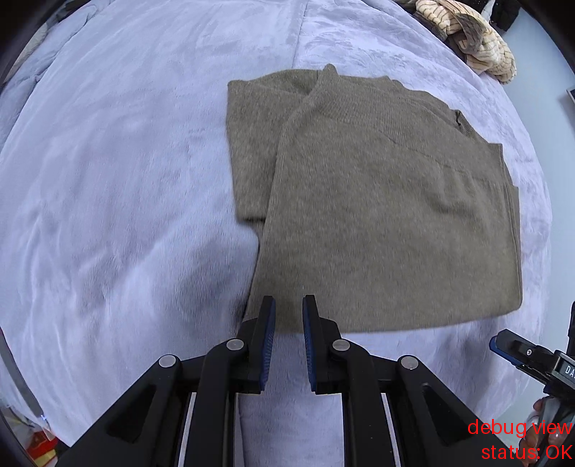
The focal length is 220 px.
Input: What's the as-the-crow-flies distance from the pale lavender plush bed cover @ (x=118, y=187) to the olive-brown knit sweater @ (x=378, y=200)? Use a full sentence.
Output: The pale lavender plush bed cover @ (x=118, y=187) and the olive-brown knit sweater @ (x=378, y=200) are 23.8 centimetres apart.
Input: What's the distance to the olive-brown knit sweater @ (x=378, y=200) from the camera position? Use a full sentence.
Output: The camera depth at the olive-brown knit sweater @ (x=378, y=200) is 18.7 centimetres.
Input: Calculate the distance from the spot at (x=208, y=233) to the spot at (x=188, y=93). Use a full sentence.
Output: The spot at (x=208, y=233) and the spot at (x=188, y=93) sit about 15.8 centimetres from each other.
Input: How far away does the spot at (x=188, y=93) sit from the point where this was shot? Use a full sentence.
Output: The distance from the camera to the spot at (x=188, y=93) is 17.7 centimetres.
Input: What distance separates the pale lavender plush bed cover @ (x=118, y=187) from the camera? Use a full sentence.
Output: In camera coordinates, the pale lavender plush bed cover @ (x=118, y=187) has a depth of 15.6 centimetres.
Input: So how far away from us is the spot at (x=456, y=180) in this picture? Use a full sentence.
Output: The distance between the lens and the spot at (x=456, y=180) is 19.8 centimetres.
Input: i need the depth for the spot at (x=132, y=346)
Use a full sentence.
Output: From the viewpoint of this photo, the spot at (x=132, y=346) is 14.2 centimetres away.
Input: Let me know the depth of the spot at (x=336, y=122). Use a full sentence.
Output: From where the picture was taken, the spot at (x=336, y=122) is about 18.0 centimetres away.
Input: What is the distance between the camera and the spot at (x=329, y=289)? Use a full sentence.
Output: The distance between the lens and the spot at (x=329, y=289) is 16.9 centimetres.
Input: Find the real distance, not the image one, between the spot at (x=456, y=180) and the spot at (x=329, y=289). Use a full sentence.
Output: The vector from the spot at (x=456, y=180) to the spot at (x=329, y=289) has a length of 19.9 centimetres.
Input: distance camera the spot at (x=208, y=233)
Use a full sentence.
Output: The estimated depth of the spot at (x=208, y=233) from the camera is 16.1 centimetres.
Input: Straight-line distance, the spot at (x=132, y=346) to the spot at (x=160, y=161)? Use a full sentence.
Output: Taking depth into account, the spot at (x=132, y=346) and the spot at (x=160, y=161) are 16.7 centimetres apart.
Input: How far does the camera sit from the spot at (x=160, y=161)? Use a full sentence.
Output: The distance from the camera to the spot at (x=160, y=161) is 16.9 centimetres.
